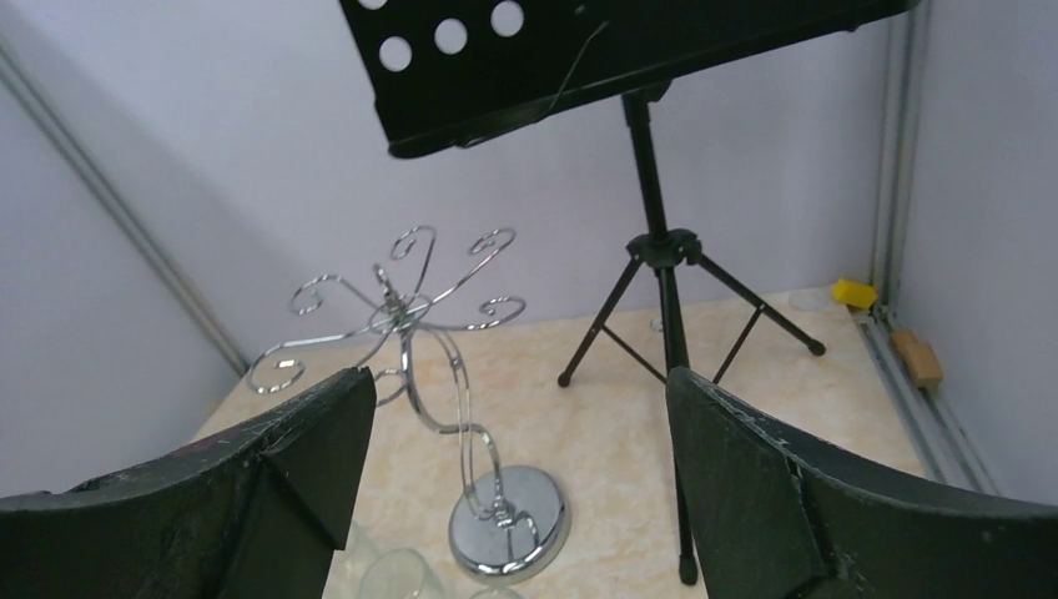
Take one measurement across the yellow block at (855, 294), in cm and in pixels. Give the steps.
Physical span ~ 5.7 cm
Opposite edges: (834, 287), (874, 300)
Apparent span = sqrt((874 - 834)**2 + (300 - 287)**2) = 42 px
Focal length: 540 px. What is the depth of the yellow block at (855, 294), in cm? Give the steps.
Distance from the camera = focal length * physical span / apparent span = 540 * 5.7 / 42 = 73.3 cm
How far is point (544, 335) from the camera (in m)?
0.92
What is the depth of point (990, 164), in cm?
48.6
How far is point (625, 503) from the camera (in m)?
0.62
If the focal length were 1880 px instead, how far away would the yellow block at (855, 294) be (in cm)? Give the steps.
Distance from the camera = focal length * physical span / apparent span = 1880 * 5.7 / 42 = 255.1 cm
